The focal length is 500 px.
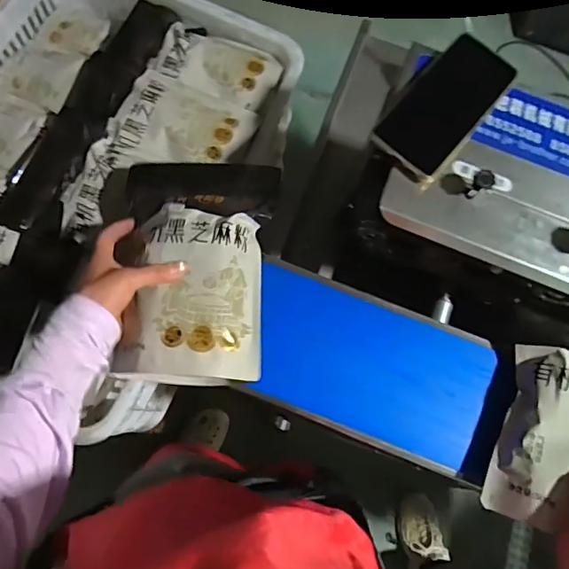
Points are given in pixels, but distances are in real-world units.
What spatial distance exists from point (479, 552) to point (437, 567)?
0.752ft

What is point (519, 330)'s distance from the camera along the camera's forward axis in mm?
520

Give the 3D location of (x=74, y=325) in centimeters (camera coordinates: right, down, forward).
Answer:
(-17.9, 3.5, 42.3)

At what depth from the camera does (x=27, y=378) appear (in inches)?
14.91

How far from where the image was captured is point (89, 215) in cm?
61.2

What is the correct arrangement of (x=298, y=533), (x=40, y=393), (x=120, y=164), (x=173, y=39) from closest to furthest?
(x=298, y=533) → (x=40, y=393) → (x=120, y=164) → (x=173, y=39)

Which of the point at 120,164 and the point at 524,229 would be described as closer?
the point at 524,229

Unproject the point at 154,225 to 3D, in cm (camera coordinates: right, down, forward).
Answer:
(-13.5, -6.1, 51.6)

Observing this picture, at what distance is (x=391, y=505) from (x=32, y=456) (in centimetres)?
117.1

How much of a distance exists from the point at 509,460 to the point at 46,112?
0.712 m

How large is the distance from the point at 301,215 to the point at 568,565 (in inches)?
19.56

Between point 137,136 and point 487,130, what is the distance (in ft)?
1.385

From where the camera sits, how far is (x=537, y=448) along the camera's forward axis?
0.473 metres

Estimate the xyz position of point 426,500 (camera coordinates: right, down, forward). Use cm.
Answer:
(37.8, 57.3, 131.7)

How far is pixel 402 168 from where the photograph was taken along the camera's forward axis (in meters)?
0.466

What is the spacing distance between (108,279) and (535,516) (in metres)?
0.453

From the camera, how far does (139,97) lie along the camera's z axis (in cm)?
65.0

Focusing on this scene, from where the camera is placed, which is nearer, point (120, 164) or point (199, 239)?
point (199, 239)

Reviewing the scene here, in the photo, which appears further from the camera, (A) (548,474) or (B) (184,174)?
(B) (184,174)

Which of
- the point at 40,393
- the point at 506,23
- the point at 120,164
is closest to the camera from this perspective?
the point at 40,393

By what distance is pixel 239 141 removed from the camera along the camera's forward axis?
651mm

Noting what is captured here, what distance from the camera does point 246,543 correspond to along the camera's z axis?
24.5 cm

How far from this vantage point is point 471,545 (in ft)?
4.488
